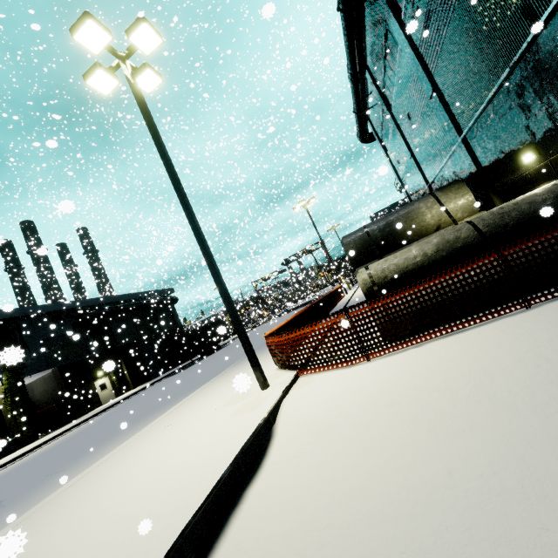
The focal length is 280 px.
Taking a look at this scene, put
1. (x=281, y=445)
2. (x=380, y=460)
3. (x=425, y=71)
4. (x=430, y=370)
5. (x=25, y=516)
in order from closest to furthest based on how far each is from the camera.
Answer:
1. (x=380, y=460)
2. (x=430, y=370)
3. (x=281, y=445)
4. (x=25, y=516)
5. (x=425, y=71)

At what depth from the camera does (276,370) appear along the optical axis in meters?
8.43

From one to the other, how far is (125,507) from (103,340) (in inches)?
1216

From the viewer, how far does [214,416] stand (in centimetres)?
655

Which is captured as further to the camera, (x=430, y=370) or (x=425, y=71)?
(x=425, y=71)

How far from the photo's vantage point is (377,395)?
4324mm

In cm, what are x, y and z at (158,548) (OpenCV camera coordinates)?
(-122, 273, 283)

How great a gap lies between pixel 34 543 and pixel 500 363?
722 centimetres

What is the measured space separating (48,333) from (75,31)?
27.4m

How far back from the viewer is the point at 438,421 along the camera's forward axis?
342cm

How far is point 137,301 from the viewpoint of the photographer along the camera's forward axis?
3616 centimetres

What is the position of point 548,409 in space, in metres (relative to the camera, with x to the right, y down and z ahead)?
(2.82, 1.36, 2.91)

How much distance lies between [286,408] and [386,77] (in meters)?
21.0

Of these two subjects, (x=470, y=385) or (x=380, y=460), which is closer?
(x=380, y=460)

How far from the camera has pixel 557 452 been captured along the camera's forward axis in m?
2.46

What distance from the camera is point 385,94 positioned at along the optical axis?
1977 centimetres

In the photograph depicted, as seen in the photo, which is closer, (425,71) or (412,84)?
(425,71)

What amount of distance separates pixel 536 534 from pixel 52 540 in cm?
581

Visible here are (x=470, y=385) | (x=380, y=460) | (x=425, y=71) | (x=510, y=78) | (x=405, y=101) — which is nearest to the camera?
(x=380, y=460)

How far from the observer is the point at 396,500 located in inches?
107

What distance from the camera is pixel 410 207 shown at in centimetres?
1251

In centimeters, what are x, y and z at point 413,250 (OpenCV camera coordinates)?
(328, -69, 679)

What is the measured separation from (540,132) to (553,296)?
5.90 meters
